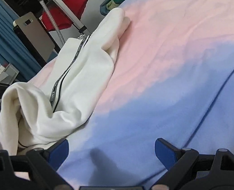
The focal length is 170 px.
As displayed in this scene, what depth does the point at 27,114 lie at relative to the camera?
9.98 inches

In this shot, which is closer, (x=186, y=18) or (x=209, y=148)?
(x=209, y=148)

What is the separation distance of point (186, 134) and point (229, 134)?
0.044 meters

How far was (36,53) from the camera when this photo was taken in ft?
3.207

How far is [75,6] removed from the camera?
116.3 centimetres

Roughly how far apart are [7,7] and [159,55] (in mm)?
1892

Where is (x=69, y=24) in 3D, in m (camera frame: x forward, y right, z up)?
(1.239, -0.380, 0.580)

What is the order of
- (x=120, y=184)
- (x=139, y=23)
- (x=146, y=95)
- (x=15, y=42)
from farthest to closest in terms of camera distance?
1. (x=15, y=42)
2. (x=139, y=23)
3. (x=146, y=95)
4. (x=120, y=184)

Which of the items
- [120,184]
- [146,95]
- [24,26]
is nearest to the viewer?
[120,184]

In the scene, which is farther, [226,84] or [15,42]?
[15,42]

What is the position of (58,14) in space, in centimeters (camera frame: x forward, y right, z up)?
(113.4, -44.5, 63.1)

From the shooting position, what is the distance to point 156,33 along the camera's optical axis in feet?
1.011

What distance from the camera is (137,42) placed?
0.327 m

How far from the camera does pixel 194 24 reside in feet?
0.858

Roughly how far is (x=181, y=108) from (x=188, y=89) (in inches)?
1.07

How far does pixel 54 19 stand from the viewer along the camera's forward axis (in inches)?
45.47

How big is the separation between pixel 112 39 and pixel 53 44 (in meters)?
1.069

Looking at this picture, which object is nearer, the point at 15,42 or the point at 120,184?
the point at 120,184

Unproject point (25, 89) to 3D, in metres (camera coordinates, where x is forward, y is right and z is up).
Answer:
(0.257, -0.156, 0.011)

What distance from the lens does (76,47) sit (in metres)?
0.498

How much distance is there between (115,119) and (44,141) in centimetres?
14.4

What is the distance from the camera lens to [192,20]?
0.886ft

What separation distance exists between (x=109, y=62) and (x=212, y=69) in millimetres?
194
